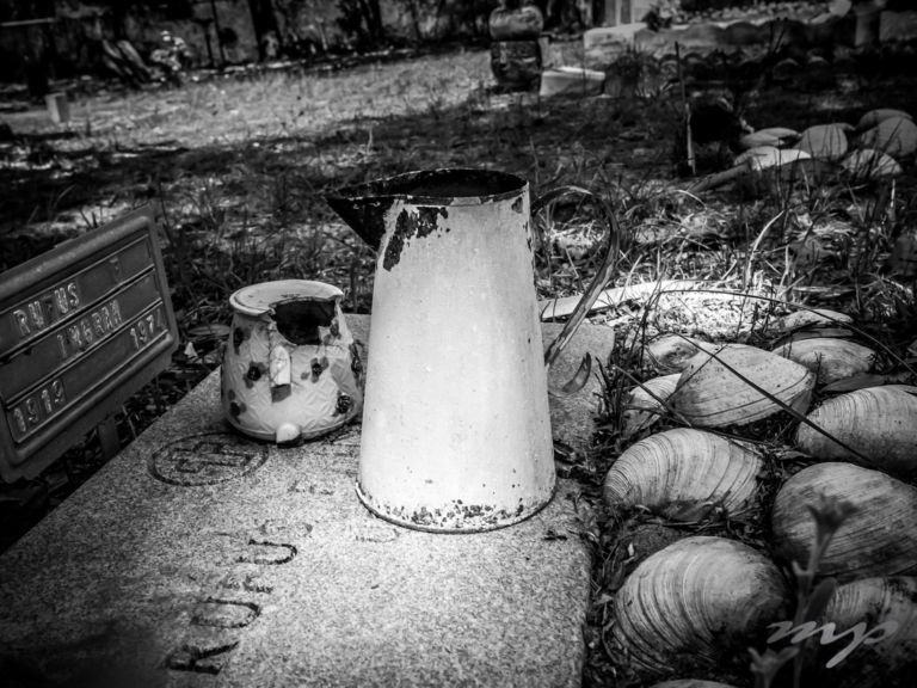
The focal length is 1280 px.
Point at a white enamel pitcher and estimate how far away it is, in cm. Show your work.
Location: (456, 349)
Edge pixels: (453, 170), (460, 528)
Size in pixels = √((460 − 453)² + (528 − 170)²) = 358 px
Physical size ≈ 26.7 cm
Depth = focal length × physical size / size in pixels = 1280 × 26.7 / 358 = 95.5 cm
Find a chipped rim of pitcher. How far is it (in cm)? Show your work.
Location: (424, 198)
Edge pixels: (328, 194), (527, 184)
Size in pixels = √((527 − 328)² + (194 − 184)²) = 199 px
Physical size ≈ 15.2 cm
Depth = focal length × physical size / size in pixels = 1280 × 15.2 / 199 = 97.8 cm
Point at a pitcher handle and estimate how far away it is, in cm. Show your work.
Location: (591, 290)
Edge pixels: (572, 393), (589, 190)
Size in pixels = √((589 − 572)² + (393 − 190)²) = 204 px
Physical size ≈ 15.8 cm
Depth = focal length × physical size / size in pixels = 1280 × 15.8 / 204 = 99.1 cm
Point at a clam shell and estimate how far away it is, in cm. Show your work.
Location: (696, 604)
Edge pixels: (614, 636), (779, 572)
Size in pixels = √((779 − 614)² + (636 − 572)²) = 177 px
Physical size ≈ 12.1 cm
Depth = focal length × physical size / size in pixels = 1280 × 12.1 / 177 = 87.5 cm
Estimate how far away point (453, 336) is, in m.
0.934
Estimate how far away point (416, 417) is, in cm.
95.6
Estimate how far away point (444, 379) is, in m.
0.943
